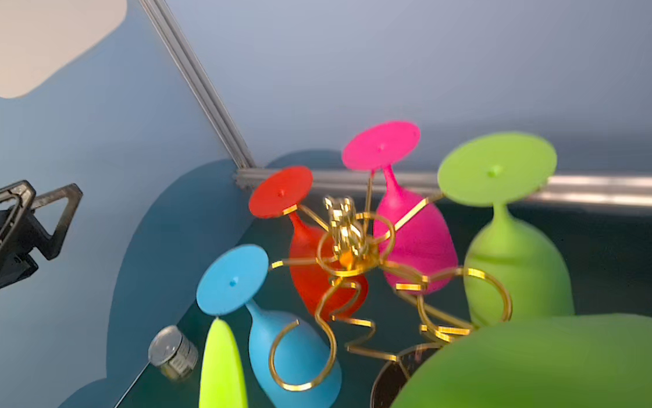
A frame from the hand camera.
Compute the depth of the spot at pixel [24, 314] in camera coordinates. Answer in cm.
About 61.1 centimeters.
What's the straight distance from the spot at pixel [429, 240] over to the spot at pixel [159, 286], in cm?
About 63.0 centimeters.
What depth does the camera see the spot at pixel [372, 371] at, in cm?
About 58.0 centimeters.
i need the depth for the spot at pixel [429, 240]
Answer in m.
About 0.450 meters.
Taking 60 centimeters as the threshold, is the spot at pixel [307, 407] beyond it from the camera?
No.
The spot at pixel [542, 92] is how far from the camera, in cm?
About 58.4 centimeters.
